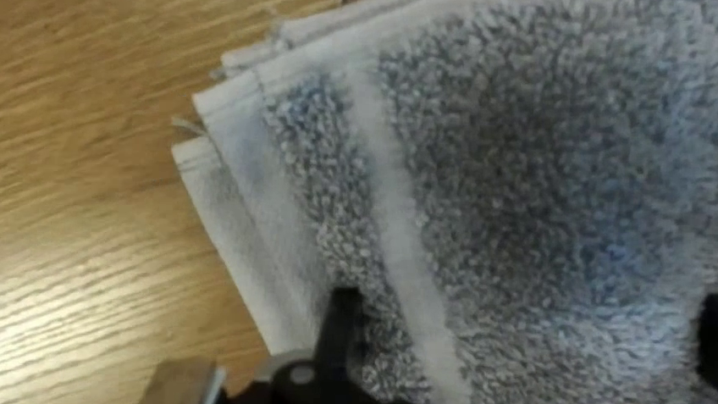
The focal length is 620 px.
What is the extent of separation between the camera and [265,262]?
0.539 feet

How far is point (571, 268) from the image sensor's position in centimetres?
15.0

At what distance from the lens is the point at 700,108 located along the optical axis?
0.135 m

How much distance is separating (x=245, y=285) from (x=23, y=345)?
75mm

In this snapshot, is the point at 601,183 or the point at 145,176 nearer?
the point at 601,183

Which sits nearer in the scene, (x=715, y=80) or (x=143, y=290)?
(x=715, y=80)

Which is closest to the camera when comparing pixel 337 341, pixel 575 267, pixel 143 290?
pixel 337 341

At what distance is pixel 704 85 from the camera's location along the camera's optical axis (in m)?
0.133

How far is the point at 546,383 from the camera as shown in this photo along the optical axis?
0.524 ft

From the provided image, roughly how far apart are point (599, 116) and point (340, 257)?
0.071 m

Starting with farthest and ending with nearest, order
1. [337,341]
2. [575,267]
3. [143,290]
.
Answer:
[143,290] → [575,267] → [337,341]

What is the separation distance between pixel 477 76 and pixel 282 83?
4.5cm

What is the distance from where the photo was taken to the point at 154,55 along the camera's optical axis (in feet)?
0.521

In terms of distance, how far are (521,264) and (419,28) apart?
62 millimetres

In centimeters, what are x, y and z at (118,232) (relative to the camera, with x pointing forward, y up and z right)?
(17.6, -0.9, -6.4)

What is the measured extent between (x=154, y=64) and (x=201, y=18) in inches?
0.66

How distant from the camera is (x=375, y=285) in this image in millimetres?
159

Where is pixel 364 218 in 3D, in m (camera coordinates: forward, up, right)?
(0.154, -0.004, 0.002)

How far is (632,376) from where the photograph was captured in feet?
0.506

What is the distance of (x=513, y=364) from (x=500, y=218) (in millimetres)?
42

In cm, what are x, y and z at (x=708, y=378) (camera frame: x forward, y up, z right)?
(14.0, -4.3, 8.5)

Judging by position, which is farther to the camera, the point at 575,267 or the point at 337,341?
the point at 575,267

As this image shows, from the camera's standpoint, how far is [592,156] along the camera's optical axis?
14.1 cm
